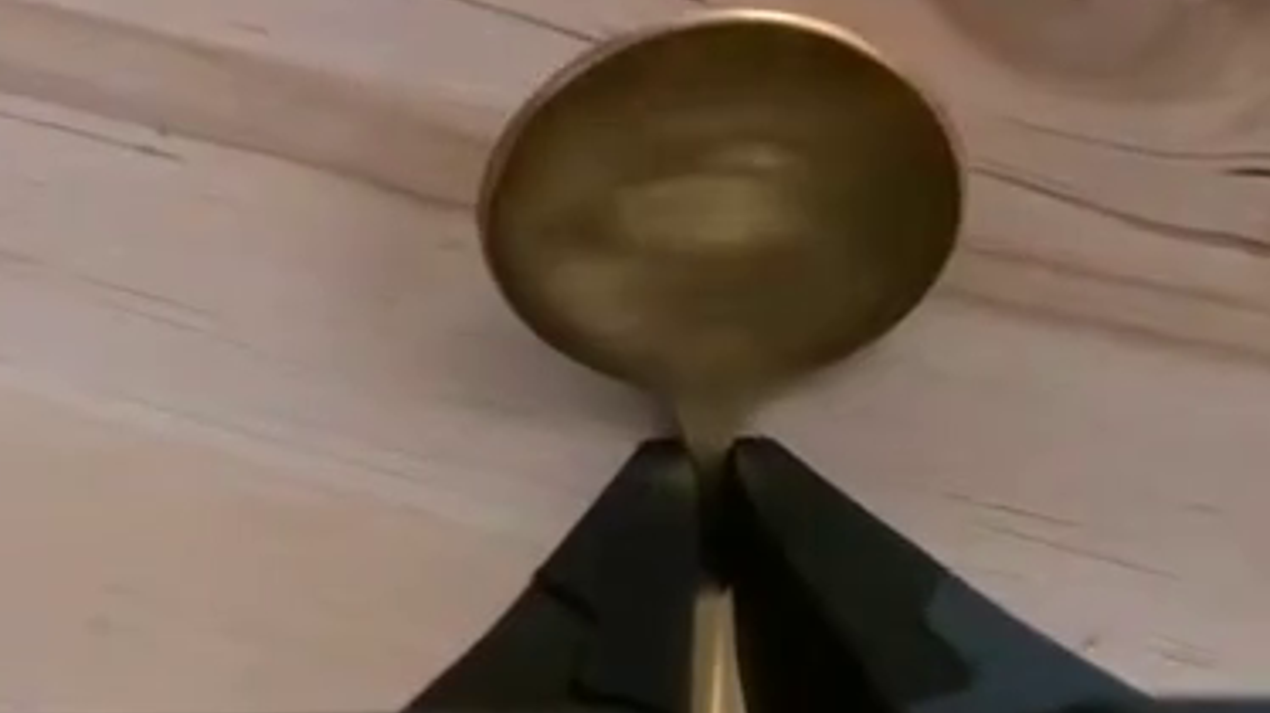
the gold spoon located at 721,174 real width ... 1.5 inches
